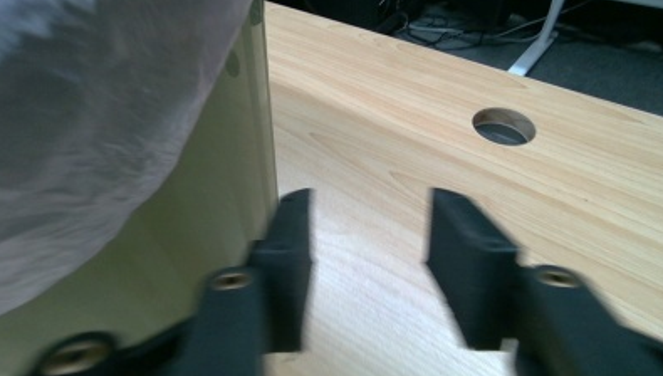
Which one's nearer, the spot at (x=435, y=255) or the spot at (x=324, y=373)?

The spot at (x=435, y=255)

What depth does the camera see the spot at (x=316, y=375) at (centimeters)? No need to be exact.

About 18 centimeters

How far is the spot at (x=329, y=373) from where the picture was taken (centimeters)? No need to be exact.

About 18 centimeters

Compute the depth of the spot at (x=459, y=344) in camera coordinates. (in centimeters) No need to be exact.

About 18 centimeters

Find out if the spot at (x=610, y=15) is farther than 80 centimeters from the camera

Yes

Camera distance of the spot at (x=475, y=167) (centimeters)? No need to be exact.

About 27 centimeters

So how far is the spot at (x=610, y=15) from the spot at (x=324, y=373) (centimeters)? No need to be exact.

About 203 centimeters

